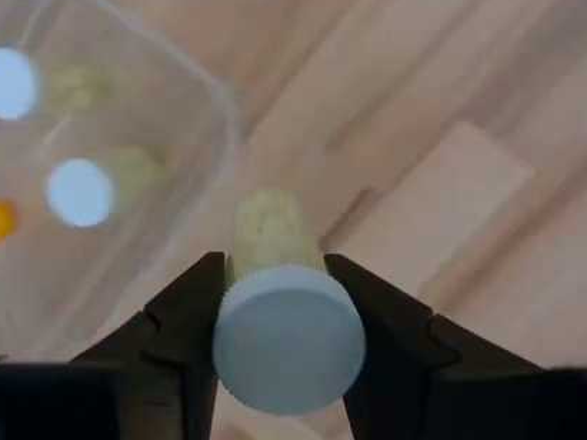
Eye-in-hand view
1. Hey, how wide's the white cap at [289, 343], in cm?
2.5 cm.
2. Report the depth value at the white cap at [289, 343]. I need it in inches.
3.1 in.
